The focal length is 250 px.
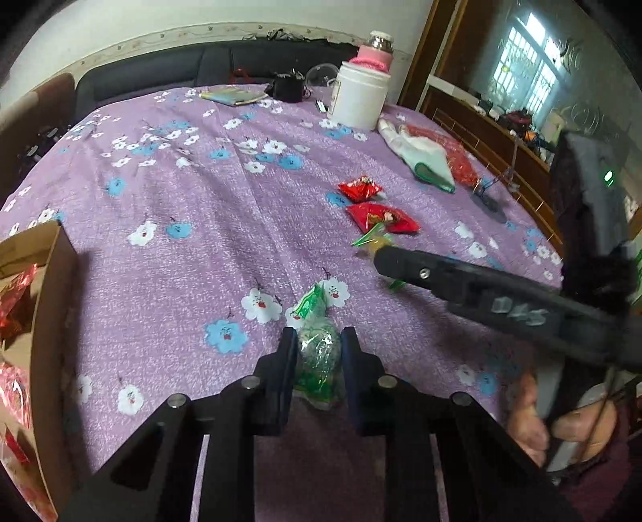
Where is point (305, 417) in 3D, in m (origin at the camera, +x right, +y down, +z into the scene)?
(-0.007, 0.077, 0.112)

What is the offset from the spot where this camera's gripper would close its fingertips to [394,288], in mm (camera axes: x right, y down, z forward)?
(56, -21, 45)

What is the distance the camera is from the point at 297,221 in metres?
0.19

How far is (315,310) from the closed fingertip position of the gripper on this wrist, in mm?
17

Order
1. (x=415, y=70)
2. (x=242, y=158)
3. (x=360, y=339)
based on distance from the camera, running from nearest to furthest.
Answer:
(x=360, y=339)
(x=242, y=158)
(x=415, y=70)

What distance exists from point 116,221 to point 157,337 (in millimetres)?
118

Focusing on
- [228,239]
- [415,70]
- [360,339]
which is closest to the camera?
[360,339]

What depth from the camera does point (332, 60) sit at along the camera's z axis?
1027 millimetres

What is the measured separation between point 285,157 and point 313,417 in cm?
23.8

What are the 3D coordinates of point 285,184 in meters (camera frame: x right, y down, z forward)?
(-0.031, -0.078, 0.217)

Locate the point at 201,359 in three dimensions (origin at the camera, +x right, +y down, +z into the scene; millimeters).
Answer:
(-64, 49, 118)

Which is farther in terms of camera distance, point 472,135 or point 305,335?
point 472,135

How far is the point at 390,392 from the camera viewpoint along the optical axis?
0.219ft

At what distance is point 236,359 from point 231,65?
1.38 m

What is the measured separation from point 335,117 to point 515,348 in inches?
15.38

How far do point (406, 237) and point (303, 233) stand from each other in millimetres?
95

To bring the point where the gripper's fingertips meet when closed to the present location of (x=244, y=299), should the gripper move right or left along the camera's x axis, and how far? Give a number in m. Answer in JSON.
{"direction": "left", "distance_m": 0.045}

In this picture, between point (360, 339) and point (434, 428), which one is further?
point (360, 339)

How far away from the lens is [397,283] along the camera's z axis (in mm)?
179

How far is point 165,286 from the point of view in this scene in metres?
0.14

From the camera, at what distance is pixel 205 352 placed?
121 millimetres

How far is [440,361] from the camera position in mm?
145

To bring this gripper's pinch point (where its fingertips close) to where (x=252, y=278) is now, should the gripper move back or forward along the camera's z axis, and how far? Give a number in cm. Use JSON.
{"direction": "forward", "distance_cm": 2.4}

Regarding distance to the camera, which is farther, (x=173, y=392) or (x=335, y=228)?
(x=335, y=228)

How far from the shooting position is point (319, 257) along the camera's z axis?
0.18m

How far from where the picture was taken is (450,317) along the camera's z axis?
0.555 ft
